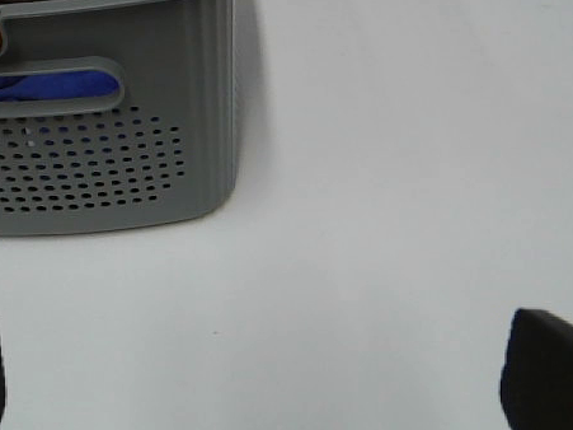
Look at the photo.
Should a rope on the basket at [67, 157] be pulled leftwards to centre it in the frame?
1: no
2: yes
-> 1
Which side edge of the image, left or right, would the blue cloth at [42, 85] reach first if pushed sideways along the shortest route out?
1: left
2: right
-> 1
